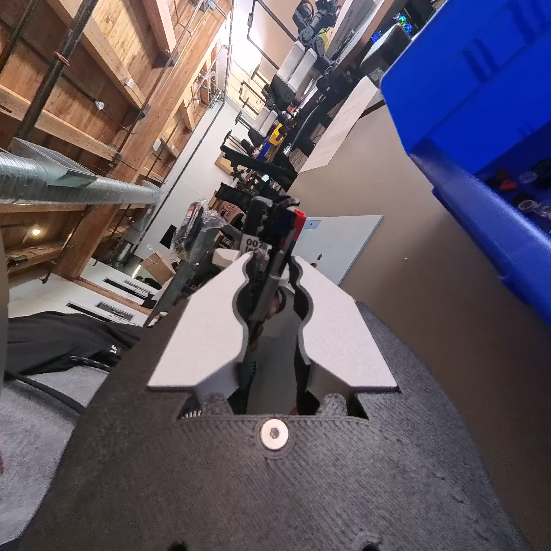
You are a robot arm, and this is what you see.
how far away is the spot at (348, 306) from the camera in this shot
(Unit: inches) about 3.6in
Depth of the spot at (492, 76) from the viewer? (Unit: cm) about 14.5cm
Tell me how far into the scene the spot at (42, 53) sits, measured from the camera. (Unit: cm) about 265.6cm
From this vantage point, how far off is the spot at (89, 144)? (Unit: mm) about 3839mm
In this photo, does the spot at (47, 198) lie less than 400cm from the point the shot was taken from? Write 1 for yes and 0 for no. 1
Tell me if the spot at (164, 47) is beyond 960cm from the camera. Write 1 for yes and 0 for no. 0
